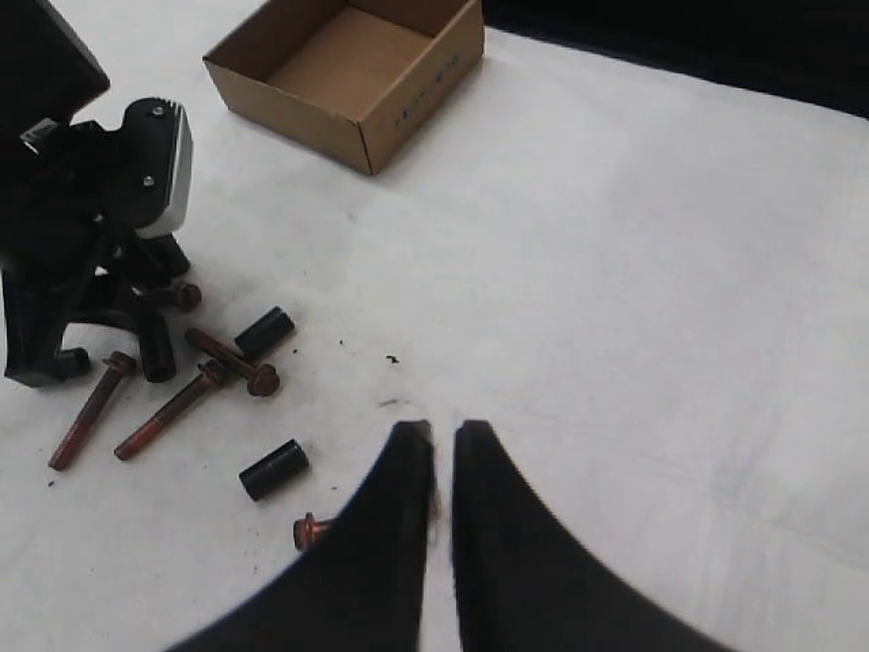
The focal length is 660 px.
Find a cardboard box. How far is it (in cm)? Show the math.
Position in the image: (422, 97)
Opposite edges: (216, 87), (455, 87)
Apparent size = 455 - 216 = 239 px
Real size ≈ 18.5 cm
Distance = focal length × real size / apparent size = 660 × 18.5 / 239 = 51.1 cm
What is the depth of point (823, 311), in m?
0.395
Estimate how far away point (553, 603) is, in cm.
6.8
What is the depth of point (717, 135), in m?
0.475
